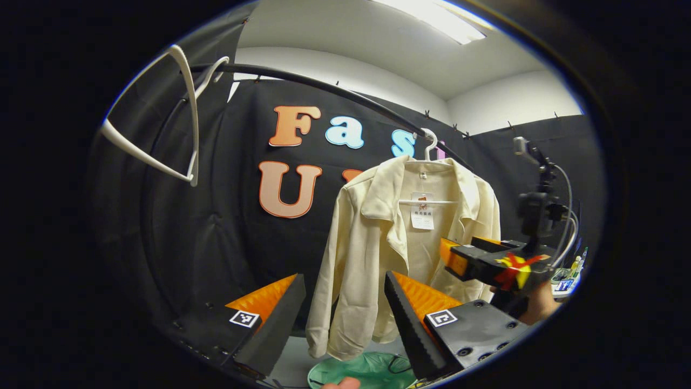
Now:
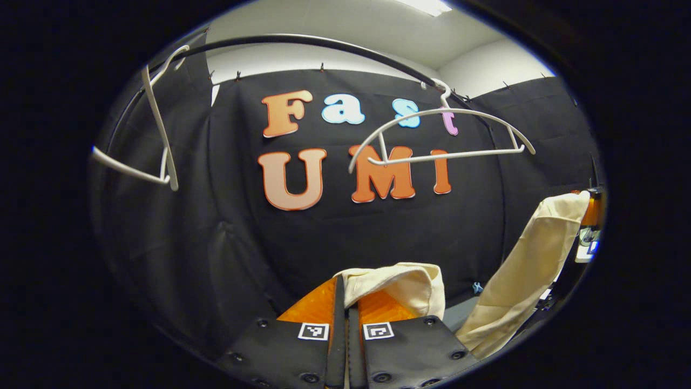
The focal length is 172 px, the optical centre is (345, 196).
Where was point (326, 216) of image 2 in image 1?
[309, 228]
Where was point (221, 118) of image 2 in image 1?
[234, 116]
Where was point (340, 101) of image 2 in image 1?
[344, 124]
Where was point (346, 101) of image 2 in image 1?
[350, 124]
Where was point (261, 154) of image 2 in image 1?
[263, 161]
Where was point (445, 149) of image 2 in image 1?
hidden
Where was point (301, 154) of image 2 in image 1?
[299, 168]
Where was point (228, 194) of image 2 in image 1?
[224, 191]
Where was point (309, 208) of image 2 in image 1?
[296, 218]
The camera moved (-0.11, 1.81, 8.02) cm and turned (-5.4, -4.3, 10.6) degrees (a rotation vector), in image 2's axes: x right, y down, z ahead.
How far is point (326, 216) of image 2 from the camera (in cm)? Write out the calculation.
Match in image 1: (309, 228)
Lens distortion: small
With the camera's turn undone = (309, 228) rotated by (5.4, 4.3, -10.6) degrees = (327, 216)
Parallax in x = 327 − 326 = 1 px, too small to triangulate
Estimated depth ≈ 81.3 cm
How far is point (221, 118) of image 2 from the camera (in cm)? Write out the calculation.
Match in image 1: (234, 116)
Lens distortion: too large to triangulate
Estimated depth ≈ 66.9 cm
